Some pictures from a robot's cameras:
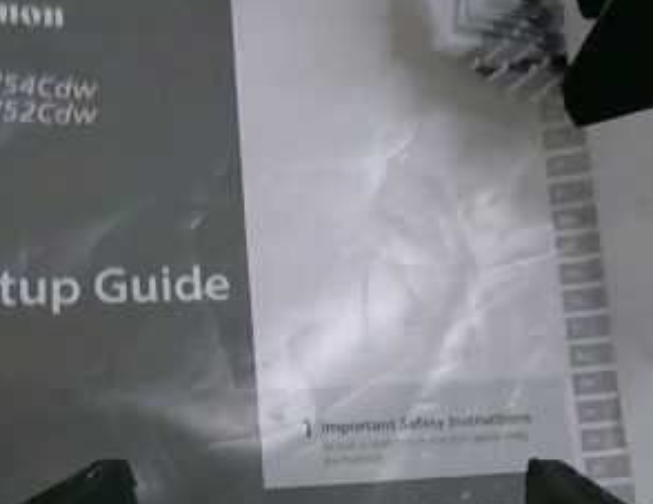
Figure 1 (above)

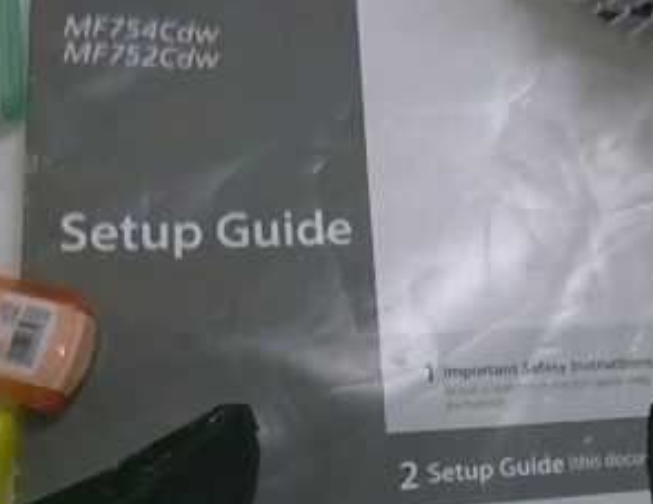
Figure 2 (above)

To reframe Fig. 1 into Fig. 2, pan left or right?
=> Left
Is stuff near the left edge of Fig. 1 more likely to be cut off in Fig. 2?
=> No
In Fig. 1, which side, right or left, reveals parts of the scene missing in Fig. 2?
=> Right
